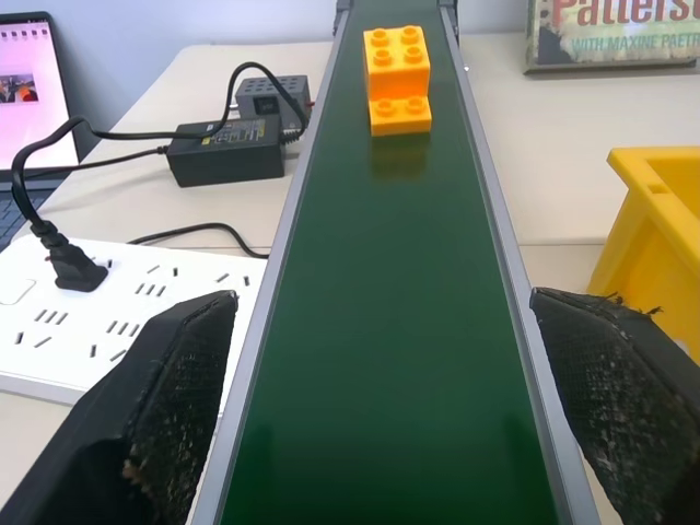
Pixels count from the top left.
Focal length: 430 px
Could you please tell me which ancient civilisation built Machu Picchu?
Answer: Machu Picchu was built by the Inca civilisation.
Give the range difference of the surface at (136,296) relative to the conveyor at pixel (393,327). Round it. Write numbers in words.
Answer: Ten centimetres.
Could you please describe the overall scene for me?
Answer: A long green belt with grey edges runs away from the camera between two dark gripper fingers, with toy building bricks resting near its far end. On the left are a power strip, black cables, a power adapter and part of a laptop. On the right are part of a plastic bin and a book standing further back on a pale table.
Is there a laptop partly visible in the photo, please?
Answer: Yes, at the left edge.
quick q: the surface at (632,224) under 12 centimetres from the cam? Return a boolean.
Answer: False
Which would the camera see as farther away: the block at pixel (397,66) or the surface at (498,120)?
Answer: The surface at (498,120).
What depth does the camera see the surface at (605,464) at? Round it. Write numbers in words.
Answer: Seven centimetres.
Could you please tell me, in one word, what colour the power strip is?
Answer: White
